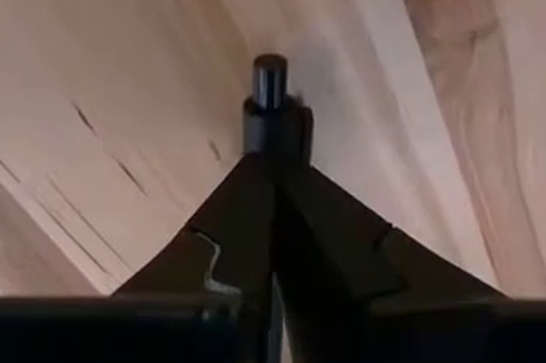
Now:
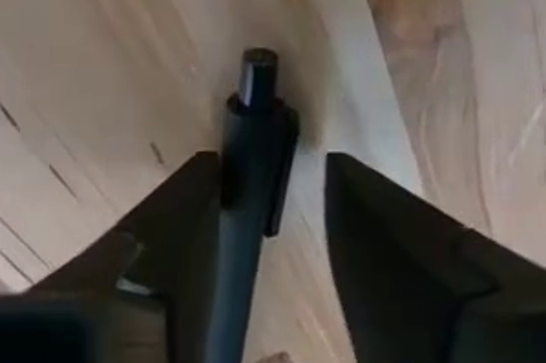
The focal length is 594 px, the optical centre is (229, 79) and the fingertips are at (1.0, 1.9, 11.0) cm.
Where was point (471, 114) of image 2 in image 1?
[508, 112]
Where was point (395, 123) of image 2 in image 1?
[435, 120]
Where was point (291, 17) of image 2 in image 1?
[335, 23]
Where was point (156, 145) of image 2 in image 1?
[213, 143]
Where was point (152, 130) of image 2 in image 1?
[210, 129]
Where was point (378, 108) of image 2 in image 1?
[419, 107]
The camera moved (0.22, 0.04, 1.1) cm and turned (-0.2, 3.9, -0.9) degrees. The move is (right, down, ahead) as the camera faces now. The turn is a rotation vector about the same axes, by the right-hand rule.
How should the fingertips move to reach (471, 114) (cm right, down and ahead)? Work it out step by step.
Match in image 1: (508, 112)
Lens distortion: small
With the camera's turn undone = (508, 112) rotated by (0.2, -3.9, 0.9) degrees = (460, 113)
Shift in x = 460 - 471 = -11 px
Pixels from centre = 460 - 229 = 231 px
Depth = (focal length · move right - pixels from centre · move ahead) / shift = (594 · 0.22 - 231 · 1.1) / (-11) = (130.68 - 254.1) / (-11) = -123.42 / (-11) = 11.2 cm
Right of the camera = (x - centre x) · depth / focal length = (471 - 229) · 11.2 / 594 = 4.6 cm
Down from the camera = (y - centre y) · depth / focal length = (114 - 79) · 11.2 / 594 = 0.7 cm
From the fingertips = (right, down, depth) - fingertips = (4.6, 0.7, 11.2) - (1.0, 1.9, 11.0) = (3.6, -1.2, 0.2) cm
Would closing now pinch that exact spot? maybe
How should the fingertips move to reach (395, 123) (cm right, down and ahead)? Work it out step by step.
Match in image 1: (435, 120)
Lens distortion: small
With the camera's turn undone = (435, 120) rotated by (0.2, -3.9, 0.9) degrees = (390, 120)
Shift in x = 390 - 395 = -5 px, too small to triangulate
Depth by eye ≈ 11.5 cm
Right of the camera = (x - centre x) · depth / focal length = (395 - 229) · 11.5 / 594 = 3.2 cm
Down from the camera = (y - centre y) · depth / focal length = (123 - 79) · 11.5 / 594 = 0.9 cm
From the fingertips = (right, down, depth) - fingertips = (3.2, 0.9, 11.5) - (1.0, 1.9, 11.0) = (2.2, -1.0, 0.5) cm
Would closing now pinch that exact spot? maybe
